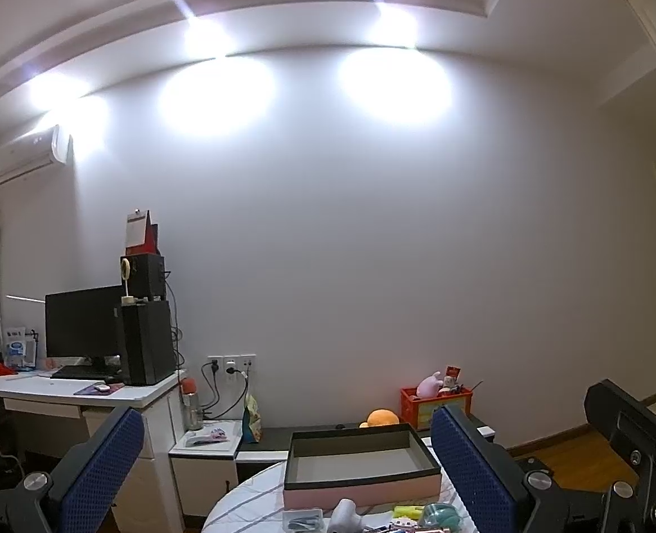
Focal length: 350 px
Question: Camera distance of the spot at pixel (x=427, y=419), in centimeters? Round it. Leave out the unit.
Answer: 146

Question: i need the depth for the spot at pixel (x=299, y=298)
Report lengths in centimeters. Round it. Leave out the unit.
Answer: 168

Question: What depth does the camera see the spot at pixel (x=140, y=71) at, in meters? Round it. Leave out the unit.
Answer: 1.73

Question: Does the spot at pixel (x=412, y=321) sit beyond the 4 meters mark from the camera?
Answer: no

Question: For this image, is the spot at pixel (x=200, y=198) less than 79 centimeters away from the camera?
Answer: no

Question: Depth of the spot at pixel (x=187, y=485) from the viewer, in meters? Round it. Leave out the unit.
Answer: 1.19

